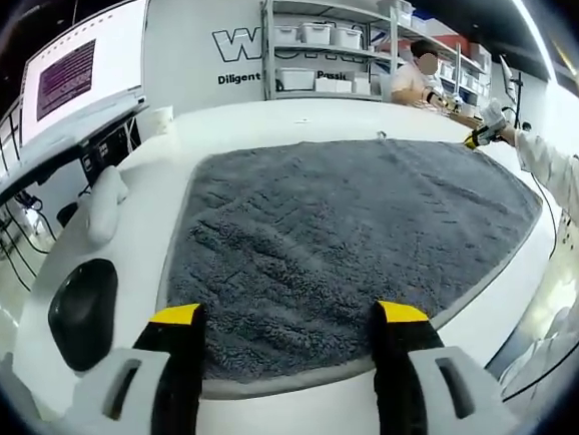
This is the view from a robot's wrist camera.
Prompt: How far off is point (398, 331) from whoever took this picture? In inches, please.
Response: approx. 2.9 inches

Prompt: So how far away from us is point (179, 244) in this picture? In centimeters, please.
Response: approx. 17.1 centimeters

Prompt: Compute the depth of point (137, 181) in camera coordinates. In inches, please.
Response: approx. 11.3 inches

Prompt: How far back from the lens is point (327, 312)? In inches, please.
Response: approx. 4.8 inches

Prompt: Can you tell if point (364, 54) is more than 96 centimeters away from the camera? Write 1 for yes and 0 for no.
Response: 1

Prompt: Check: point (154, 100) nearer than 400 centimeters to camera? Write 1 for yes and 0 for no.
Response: 1

